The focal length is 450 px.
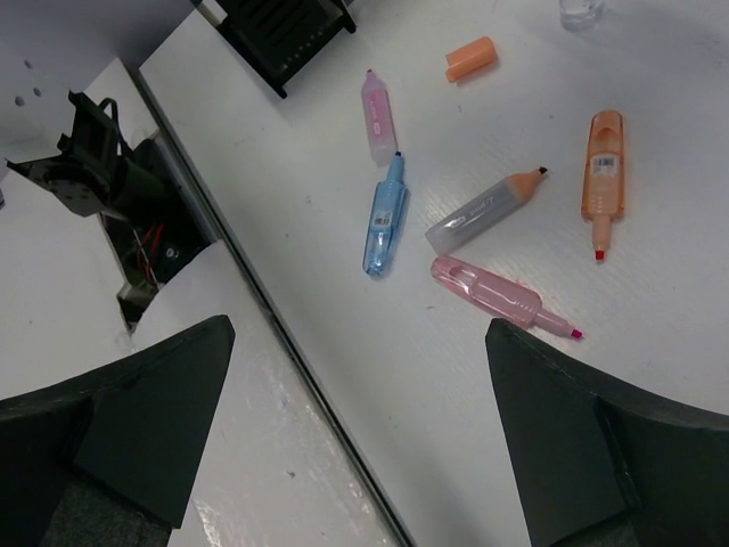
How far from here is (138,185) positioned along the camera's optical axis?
0.457 m

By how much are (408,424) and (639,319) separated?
17.2 cm

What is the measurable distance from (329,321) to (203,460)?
0.543ft

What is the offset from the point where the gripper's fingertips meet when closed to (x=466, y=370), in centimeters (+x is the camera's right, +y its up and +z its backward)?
(7.2, -5.3, -17.2)

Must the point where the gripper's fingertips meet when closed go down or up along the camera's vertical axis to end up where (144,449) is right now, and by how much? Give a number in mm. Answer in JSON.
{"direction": "down", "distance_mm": 19}

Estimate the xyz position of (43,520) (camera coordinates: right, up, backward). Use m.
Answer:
(-0.052, -0.039, -0.070)

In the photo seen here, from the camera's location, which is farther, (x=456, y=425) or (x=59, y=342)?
(x=59, y=342)

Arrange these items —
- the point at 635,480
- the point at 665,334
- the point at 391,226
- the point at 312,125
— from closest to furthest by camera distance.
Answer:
the point at 635,480
the point at 665,334
the point at 391,226
the point at 312,125

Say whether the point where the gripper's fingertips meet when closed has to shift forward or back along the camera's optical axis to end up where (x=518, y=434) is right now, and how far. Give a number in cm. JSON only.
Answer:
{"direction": "back", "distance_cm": 3.3}

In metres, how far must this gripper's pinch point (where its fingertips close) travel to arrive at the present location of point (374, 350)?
0.211

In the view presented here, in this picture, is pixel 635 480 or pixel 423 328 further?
pixel 423 328

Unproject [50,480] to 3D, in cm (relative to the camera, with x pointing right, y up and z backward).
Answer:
(-5.0, -3.3, -6.8)

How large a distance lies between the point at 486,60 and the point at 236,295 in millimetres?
308

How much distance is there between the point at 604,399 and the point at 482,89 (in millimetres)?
358

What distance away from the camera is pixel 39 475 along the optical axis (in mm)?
66

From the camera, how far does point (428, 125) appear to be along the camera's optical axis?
1.302 ft

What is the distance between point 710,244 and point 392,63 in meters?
0.311

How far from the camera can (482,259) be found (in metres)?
0.342

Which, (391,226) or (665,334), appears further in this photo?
(391,226)

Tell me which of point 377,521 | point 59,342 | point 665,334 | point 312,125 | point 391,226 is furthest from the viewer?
point 59,342

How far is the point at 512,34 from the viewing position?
390mm

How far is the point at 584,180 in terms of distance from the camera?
31.9 centimetres

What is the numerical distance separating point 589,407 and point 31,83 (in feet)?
1.417

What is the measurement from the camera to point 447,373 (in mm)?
327

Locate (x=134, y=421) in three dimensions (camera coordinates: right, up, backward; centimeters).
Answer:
(-5.0, -3.1, -9.2)

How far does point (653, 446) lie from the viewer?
6.0 cm

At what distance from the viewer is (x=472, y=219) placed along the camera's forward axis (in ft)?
1.127
